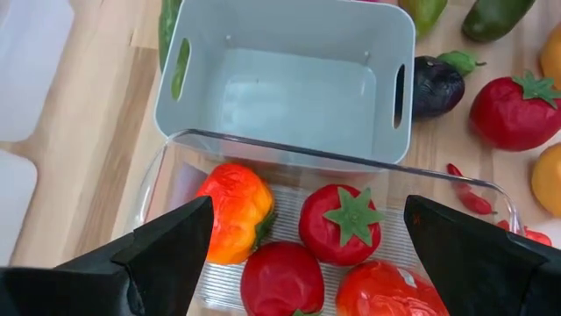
(1) Reading the photo left to right like a line of English text, do you come to the green pod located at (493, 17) after or before the photo's centre? Format: JSON
Solution: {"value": "after"}
(2) Drawing a vertical line through the green pod, how many of the green calyx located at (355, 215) and the green pod lie strictly to its left in the picture: one or none? Format: JSON
Solution: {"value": "one"}
